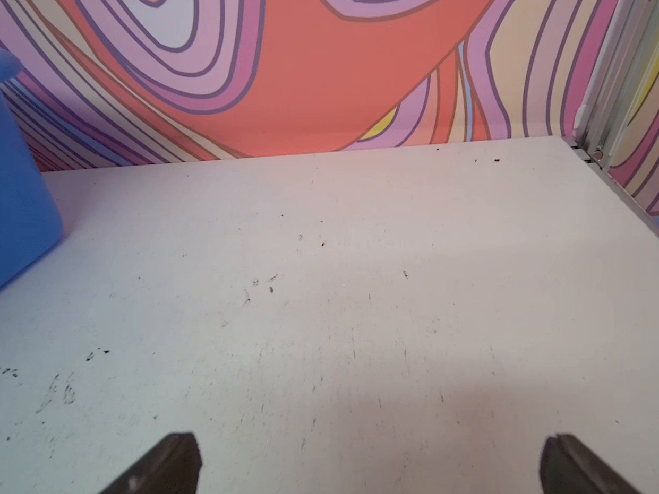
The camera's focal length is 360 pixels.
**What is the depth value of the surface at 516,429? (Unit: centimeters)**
approx. 17.3 centimeters

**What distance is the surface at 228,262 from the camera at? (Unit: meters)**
approx. 0.292 meters

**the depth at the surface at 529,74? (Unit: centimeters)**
approx. 37.1 centimeters

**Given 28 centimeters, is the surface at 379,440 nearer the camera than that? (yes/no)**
yes

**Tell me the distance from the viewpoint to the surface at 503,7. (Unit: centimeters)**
approx. 33.9 centimeters

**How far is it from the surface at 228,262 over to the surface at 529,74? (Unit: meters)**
approx. 0.363 meters

